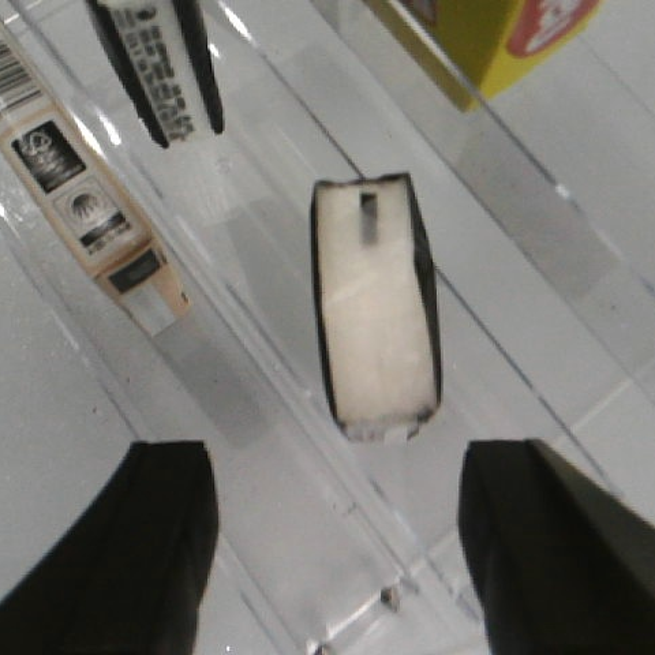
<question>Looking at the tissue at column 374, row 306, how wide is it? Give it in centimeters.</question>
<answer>Maybe 2.8 centimeters.</answer>
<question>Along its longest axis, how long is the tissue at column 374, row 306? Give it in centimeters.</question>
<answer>My estimate is 5.6 centimeters.</answer>
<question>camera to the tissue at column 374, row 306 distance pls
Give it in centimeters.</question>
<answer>Roughly 14.6 centimeters.</answer>
